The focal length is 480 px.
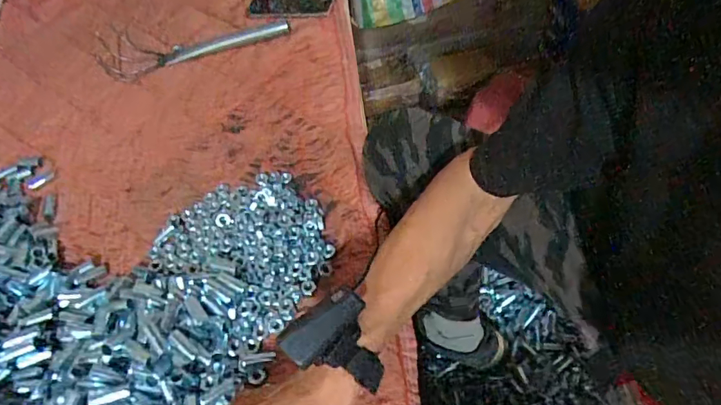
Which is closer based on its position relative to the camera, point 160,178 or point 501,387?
point 160,178

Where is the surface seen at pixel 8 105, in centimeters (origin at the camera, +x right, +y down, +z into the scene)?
(-53.2, -14.7, 73.9)

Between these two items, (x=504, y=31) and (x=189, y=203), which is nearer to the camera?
(x=189, y=203)

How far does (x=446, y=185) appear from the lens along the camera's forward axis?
1.497ft

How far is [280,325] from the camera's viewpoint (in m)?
0.499

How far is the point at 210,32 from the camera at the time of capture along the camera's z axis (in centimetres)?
80.6

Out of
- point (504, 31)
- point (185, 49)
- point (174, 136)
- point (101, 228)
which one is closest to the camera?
point (101, 228)

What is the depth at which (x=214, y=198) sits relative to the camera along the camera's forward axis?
613 millimetres

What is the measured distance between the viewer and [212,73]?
0.776 meters

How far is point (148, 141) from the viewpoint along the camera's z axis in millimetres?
685

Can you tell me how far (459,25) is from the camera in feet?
4.183

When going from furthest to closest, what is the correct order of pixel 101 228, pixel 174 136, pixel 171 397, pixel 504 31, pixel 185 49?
pixel 504 31
pixel 185 49
pixel 174 136
pixel 101 228
pixel 171 397

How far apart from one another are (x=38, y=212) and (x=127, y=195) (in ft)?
0.331

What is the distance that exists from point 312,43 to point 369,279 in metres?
0.504

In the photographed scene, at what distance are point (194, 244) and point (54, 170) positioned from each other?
0.255 m

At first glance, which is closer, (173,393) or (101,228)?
(173,393)

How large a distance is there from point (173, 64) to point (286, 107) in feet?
0.744

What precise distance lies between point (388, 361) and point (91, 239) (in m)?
0.389

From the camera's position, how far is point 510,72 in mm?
1269

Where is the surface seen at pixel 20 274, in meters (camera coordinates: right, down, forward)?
(-0.366, 0.078, 0.529)

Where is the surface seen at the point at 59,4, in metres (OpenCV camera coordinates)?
(-0.574, -0.379, 0.928)

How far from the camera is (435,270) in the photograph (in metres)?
0.423

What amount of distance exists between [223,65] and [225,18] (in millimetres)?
114
